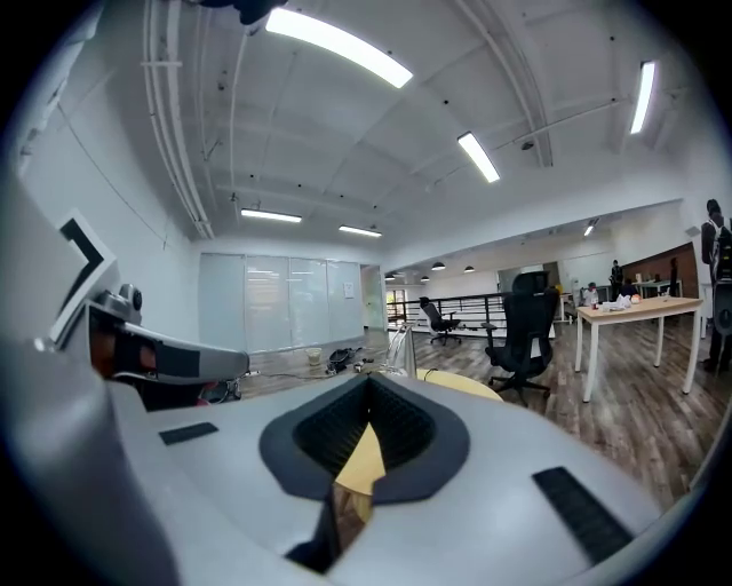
**Is it the case that pixel (x=281, y=371) is closer to the camera than pixel (x=456, y=237)?**
Yes

**Tell me the distance from the viewpoint to pixel (x=309, y=297). Tell me briefly.**
From the viewpoint of this photo, pixel (x=309, y=297) is 4.4 metres away.

**Range to pixel (x=292, y=226)? Tell me briefly.**
Along the camera's viewing axis, pixel (x=292, y=226) is 4.3 metres out.

**How far are pixel (x=410, y=350) and pixel (x=292, y=226) from each other? Tell me briefly.**
Taking depth into account, pixel (x=410, y=350) and pixel (x=292, y=226) are 4.8 metres apart.

**How far from the camera would you say pixel (x=278, y=142) is? Tell me briefly.**
In camera coordinates, pixel (x=278, y=142) has a depth of 2.2 metres.

